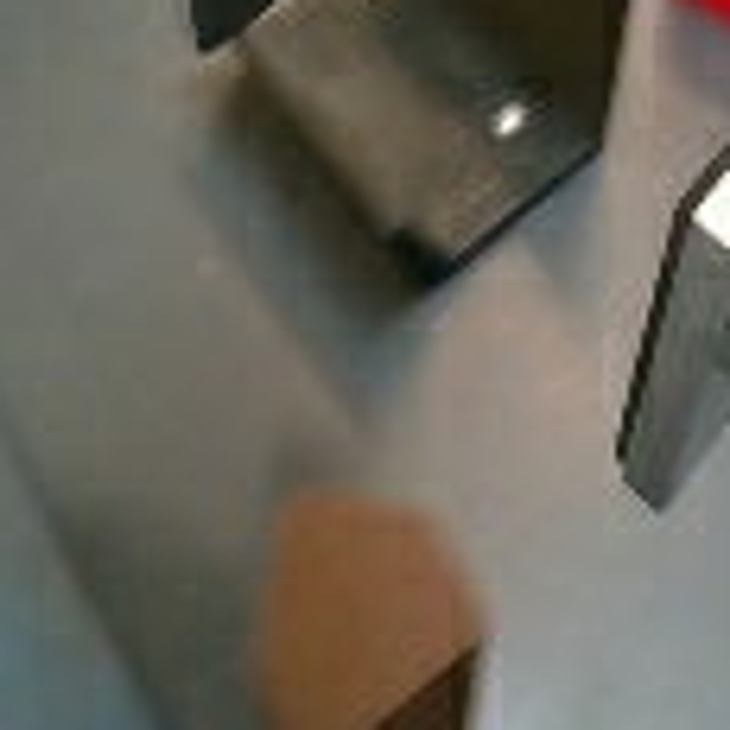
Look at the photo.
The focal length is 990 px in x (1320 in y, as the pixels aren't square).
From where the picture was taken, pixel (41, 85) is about 393 millimetres away.
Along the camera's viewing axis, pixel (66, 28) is 408 millimetres out.
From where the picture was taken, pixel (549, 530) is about 300 millimetres away.
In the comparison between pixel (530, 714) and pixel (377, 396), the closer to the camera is pixel (530, 714).
